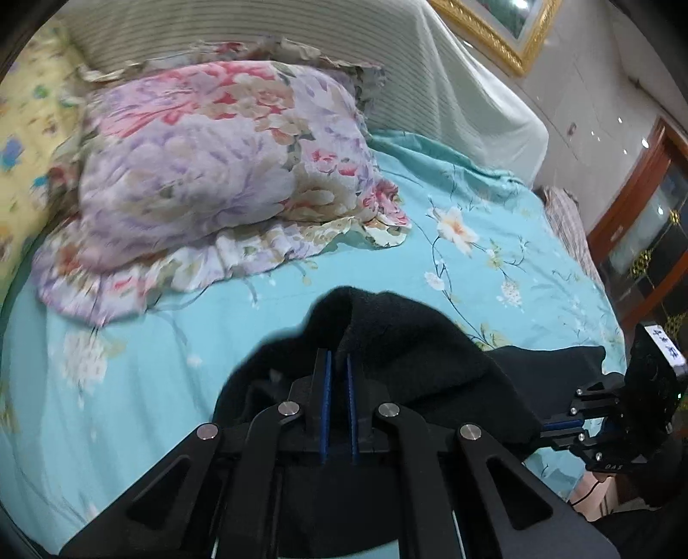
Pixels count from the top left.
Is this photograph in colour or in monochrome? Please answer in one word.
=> Colour
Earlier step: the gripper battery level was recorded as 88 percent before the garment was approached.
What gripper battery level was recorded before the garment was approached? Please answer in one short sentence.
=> The recorded gripper battery level was 88 percent.
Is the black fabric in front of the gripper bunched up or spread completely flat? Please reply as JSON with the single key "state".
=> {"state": "bunched up"}
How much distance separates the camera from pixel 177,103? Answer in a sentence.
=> Measured from the camera, pixel 177,103 is 17.9 centimeters away.
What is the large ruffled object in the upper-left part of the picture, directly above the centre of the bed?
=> A floral pillow
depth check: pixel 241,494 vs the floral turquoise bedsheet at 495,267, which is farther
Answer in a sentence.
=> Between pixel 241,494 and the floral turquoise bedsheet at 495,267, the greater distance from the camera belongs to the floral turquoise bedsheet at 495,267.
